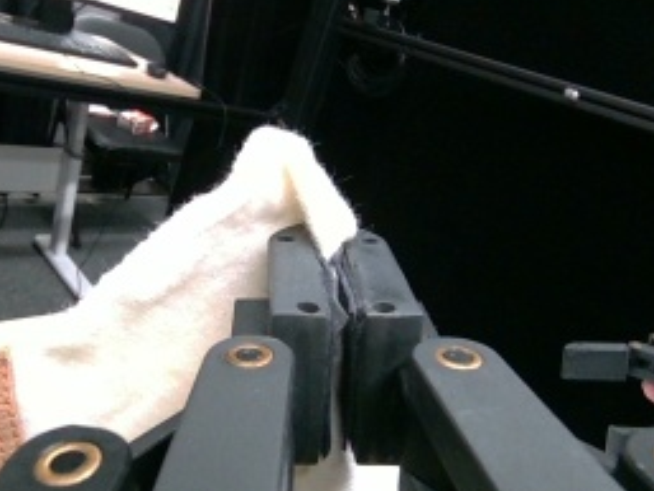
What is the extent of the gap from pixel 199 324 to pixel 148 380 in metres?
0.017

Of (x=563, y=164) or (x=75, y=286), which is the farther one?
(x=75, y=286)

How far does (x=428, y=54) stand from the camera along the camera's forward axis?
126.5 centimetres

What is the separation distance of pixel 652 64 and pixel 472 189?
40.1 centimetres

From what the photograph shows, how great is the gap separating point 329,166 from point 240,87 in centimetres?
32.1

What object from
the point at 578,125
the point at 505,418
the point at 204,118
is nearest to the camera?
the point at 505,418

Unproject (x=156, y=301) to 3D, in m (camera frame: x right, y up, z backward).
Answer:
(-0.036, -0.012, -0.114)

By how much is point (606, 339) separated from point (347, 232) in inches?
44.68

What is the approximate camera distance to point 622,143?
3.517ft

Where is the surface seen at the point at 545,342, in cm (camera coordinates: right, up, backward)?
(45.0, -20.1, -117.1)

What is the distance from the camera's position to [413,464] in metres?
0.077

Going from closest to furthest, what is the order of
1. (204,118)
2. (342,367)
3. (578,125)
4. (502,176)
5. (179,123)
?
1. (342,367)
2. (578,125)
3. (502,176)
4. (204,118)
5. (179,123)

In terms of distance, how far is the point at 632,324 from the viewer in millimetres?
1066

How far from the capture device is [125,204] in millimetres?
2579

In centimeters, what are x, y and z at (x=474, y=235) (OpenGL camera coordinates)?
(32.9, 2.2, -127.6)

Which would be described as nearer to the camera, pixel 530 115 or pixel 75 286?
pixel 530 115

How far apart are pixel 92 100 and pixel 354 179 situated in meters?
0.677

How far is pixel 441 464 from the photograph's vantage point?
70 millimetres

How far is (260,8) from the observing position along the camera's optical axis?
1.373m

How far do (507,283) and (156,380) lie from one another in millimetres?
1185

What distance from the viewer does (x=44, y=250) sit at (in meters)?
1.823

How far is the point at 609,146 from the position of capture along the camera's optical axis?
3.567 ft

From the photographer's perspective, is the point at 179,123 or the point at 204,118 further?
the point at 179,123
